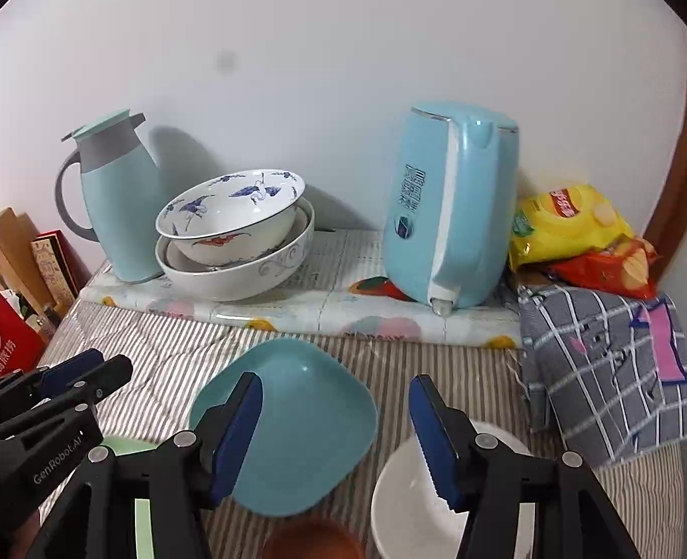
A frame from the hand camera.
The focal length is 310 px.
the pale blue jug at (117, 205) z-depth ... 314 mm
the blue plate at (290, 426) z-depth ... 244 mm
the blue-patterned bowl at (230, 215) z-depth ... 409 mm
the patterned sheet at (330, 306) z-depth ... 316 mm
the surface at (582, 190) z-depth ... 301 mm
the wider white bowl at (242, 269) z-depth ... 279 mm
